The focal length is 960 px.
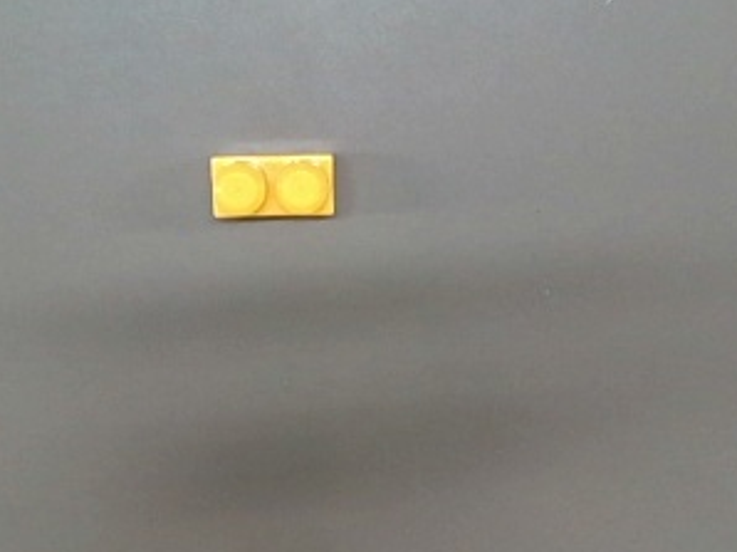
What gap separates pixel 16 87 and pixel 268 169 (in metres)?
0.147

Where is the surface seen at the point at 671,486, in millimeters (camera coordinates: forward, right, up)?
(571, 181, -126)

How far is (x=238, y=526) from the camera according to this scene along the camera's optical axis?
56.4cm

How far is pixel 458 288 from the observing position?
0.544 meters

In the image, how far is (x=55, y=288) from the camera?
535 millimetres

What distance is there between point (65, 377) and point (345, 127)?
21.3 cm

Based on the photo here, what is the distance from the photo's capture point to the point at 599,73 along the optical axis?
1.730 ft

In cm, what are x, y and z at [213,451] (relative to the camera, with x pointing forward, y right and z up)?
(55.5, -9.1, -10.3)

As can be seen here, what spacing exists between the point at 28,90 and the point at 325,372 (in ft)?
0.733

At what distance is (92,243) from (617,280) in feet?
0.968

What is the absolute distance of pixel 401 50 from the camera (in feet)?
1.708

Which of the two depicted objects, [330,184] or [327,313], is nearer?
[330,184]

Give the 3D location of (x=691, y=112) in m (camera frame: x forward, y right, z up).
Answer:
(0.533, 0.175, 0.088)

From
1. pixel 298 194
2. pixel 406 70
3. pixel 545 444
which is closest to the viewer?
pixel 298 194

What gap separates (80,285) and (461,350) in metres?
0.219

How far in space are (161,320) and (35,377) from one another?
0.266 ft

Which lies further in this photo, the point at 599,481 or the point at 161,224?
the point at 599,481

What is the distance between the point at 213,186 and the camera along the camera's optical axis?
0.492 metres

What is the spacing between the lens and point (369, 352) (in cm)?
54.9

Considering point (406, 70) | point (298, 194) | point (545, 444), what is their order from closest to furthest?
point (298, 194) → point (406, 70) → point (545, 444)

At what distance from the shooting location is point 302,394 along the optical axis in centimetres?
55.2

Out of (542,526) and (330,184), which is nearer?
(330,184)

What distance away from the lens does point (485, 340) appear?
1.806 ft
